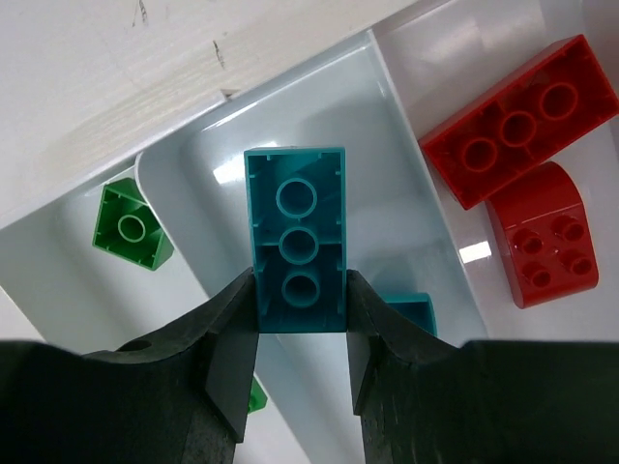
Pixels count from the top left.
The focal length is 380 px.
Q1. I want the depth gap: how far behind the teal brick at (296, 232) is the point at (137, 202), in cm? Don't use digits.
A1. four centimetres

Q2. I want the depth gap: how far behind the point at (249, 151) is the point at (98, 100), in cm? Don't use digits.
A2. five centimetres

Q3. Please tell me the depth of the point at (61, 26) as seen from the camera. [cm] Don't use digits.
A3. seventeen centimetres

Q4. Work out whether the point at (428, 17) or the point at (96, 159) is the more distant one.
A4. the point at (96, 159)

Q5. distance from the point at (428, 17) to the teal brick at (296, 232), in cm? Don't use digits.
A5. ten centimetres

